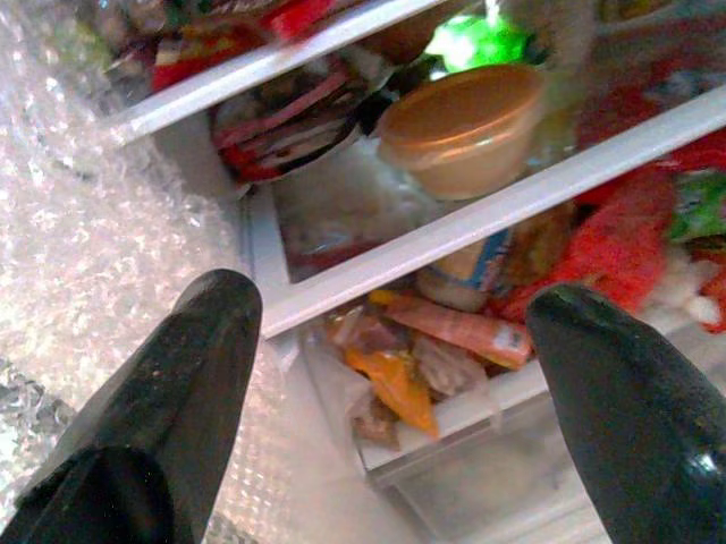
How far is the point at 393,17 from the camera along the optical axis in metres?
0.223

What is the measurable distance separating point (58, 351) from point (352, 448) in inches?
14.47

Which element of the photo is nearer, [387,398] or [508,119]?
[508,119]

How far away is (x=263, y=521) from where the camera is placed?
0.237m

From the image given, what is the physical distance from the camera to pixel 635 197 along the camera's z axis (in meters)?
0.419

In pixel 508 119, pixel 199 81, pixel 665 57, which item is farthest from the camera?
pixel 665 57

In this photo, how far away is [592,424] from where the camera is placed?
0.079 meters

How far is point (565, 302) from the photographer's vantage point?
90 mm

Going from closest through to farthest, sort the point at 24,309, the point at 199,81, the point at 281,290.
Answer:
the point at 24,309 < the point at 199,81 < the point at 281,290

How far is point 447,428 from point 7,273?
44.0cm

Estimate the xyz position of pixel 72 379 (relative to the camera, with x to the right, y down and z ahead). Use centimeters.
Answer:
(-9.4, 3.3, 14.4)

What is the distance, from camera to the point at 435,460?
51.9cm

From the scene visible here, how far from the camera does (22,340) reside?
0.437 ft

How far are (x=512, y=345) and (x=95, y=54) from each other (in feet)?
1.335

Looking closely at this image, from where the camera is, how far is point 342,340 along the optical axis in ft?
1.495

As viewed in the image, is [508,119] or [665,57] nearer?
[508,119]

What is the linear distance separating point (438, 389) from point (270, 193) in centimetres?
27.2

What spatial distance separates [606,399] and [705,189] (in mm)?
432

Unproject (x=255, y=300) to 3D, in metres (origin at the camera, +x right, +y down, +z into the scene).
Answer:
(-0.023, 0.006, 0.095)

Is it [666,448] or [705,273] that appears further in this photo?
[705,273]

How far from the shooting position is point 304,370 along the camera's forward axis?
0.404 metres

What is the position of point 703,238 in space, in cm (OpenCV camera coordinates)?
(30.8, -3.2, 42.3)

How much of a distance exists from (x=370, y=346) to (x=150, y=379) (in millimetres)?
405
